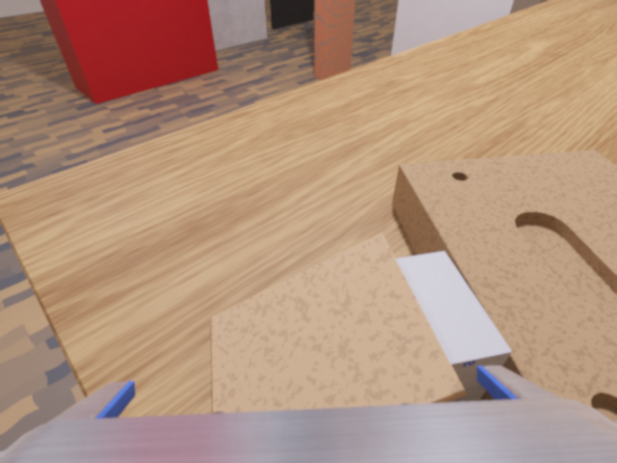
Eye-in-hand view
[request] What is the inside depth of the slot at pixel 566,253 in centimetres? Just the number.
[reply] 0.9
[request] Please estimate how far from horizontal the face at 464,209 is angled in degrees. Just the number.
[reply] 0
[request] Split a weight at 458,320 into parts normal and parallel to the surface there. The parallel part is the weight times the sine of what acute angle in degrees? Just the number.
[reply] 0
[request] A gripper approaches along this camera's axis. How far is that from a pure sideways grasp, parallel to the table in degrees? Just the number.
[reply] 42
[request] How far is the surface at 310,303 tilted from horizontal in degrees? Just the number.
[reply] 26
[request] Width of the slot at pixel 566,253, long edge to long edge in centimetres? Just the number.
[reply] 3.4
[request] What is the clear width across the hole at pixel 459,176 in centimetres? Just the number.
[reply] 1.2
